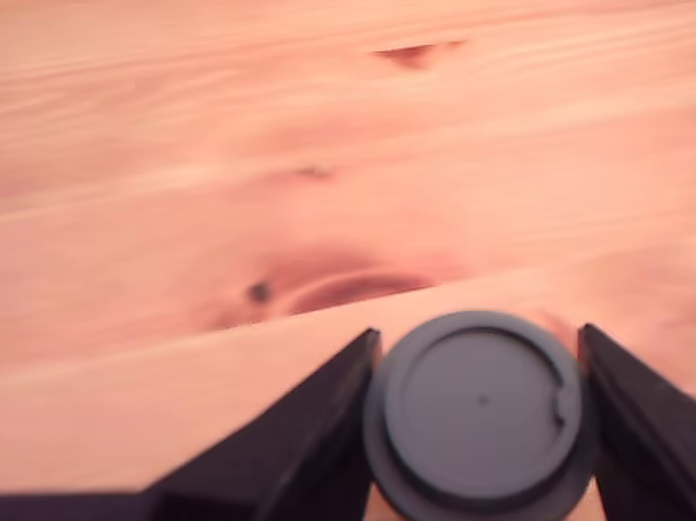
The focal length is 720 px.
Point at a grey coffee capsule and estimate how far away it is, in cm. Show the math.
Location: (481, 417)
Endpoints: (370, 462), (582, 405)
Size in the image = sqrt((582 - 370)**2 + (462 - 405)**2) = 220 px
True size ~ 3.0 cm
Distance from the camera = focal length * true size / size in the image = 720 * 3.0 / 220 = 9.8 cm
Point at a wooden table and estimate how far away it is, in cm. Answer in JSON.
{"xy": [459, 71], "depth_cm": 25.0}
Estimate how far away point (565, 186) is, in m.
0.21
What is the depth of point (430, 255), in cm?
19.0
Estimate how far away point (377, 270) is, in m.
0.19
